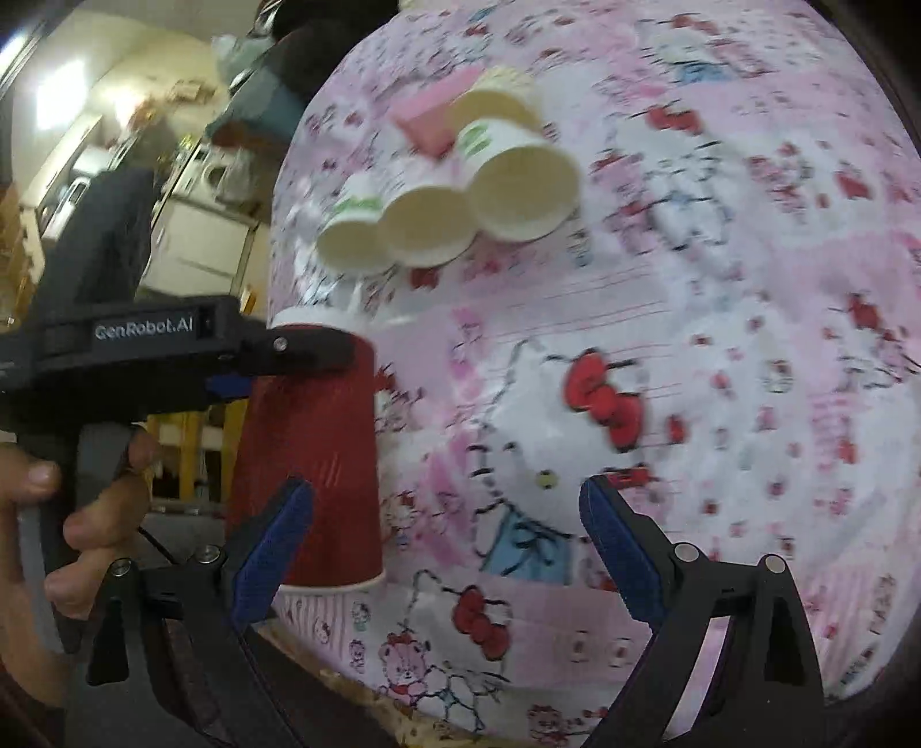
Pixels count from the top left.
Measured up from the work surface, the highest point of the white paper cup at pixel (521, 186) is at 7.3 centimetres.
